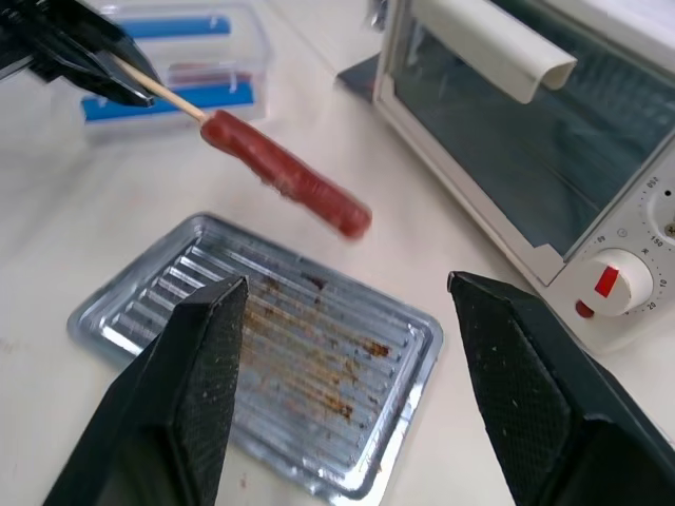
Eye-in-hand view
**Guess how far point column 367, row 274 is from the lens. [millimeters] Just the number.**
338

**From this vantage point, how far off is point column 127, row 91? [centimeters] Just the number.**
23.1

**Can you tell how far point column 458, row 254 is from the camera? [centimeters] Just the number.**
35.5

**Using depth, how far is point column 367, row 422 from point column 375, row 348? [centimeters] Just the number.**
5.0

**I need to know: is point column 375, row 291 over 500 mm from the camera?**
nope

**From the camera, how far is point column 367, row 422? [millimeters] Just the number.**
264

